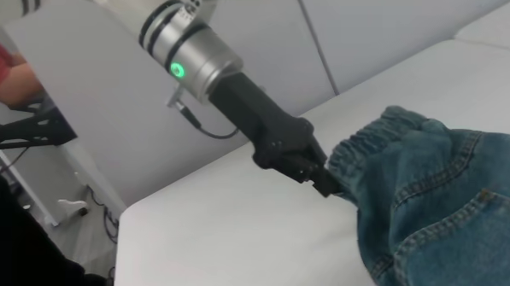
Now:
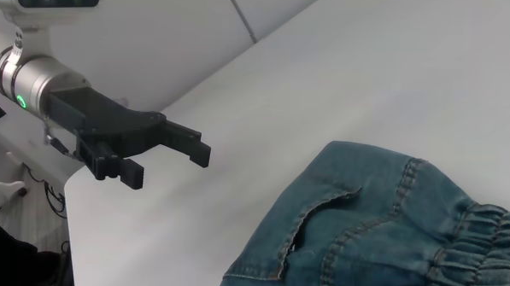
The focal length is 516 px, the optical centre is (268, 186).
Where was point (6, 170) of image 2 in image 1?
[71, 189]
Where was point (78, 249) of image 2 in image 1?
[122, 285]
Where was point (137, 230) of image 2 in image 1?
[187, 274]
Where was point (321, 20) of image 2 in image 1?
[410, 80]
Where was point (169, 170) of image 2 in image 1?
[229, 214]
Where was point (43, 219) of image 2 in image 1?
[96, 242]
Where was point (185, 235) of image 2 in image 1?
out of view
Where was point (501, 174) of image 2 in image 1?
out of view
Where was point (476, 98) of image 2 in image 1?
out of view
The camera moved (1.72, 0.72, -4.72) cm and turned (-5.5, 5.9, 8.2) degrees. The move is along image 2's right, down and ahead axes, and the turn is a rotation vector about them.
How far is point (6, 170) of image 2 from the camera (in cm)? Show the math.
Same point in image 1: (71, 189)
Lens distortion: small
Corrected for the turn = (71, 189) rotated by (5.5, -5.9, -8.2) degrees = (6, 172)
Disparity in y = 172 − 170 = 2 px, too small to triangulate
Estimated depth ≈ 259.3 cm
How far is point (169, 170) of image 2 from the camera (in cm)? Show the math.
Same point in image 1: (229, 214)
Lens distortion: small
Corrected for the turn = (229, 214) rotated by (5.5, -5.9, -8.2) degrees = (176, 174)
Disparity in x = 176 − 169 = 7 px, too small to triangulate
Estimated depth ≈ 68.8 cm
